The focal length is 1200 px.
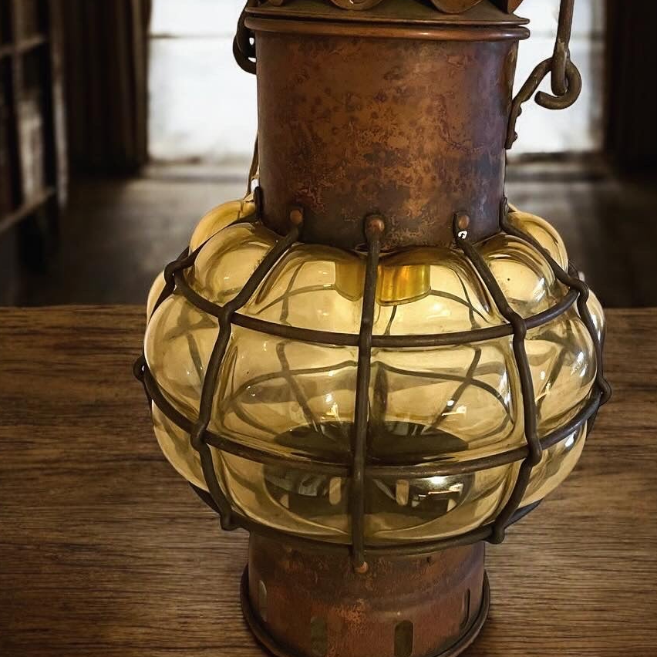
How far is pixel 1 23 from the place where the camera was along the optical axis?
12.1 feet

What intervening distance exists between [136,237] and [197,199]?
0.52 meters

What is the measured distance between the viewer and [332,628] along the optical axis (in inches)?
24.3

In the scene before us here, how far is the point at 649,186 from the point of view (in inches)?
191

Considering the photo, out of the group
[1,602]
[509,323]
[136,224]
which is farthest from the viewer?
[136,224]

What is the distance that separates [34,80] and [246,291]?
4892 mm

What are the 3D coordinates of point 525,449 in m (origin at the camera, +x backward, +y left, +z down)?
(-0.56, -0.09, 0.06)

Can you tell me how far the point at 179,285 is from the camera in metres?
0.61

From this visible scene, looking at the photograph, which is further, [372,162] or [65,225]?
[65,225]

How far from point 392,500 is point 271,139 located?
0.19 metres

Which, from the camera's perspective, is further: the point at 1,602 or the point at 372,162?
the point at 1,602

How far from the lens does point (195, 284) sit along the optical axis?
2.02ft

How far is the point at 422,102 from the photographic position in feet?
1.83

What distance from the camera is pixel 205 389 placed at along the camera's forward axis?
0.56 metres

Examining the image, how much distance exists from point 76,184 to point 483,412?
4.57 metres

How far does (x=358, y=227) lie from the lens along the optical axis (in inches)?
22.9

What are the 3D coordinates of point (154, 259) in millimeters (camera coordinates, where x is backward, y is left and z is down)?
(-4049, 582, -233)

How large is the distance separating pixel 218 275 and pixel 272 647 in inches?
7.6

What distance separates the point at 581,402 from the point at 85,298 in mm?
3303

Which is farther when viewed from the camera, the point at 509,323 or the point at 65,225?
the point at 65,225

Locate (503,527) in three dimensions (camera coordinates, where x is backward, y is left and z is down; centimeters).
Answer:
(-58, -8, 9)

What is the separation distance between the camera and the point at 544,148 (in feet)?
16.5

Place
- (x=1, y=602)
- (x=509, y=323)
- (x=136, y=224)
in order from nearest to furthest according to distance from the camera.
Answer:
(x=509, y=323) < (x=1, y=602) < (x=136, y=224)
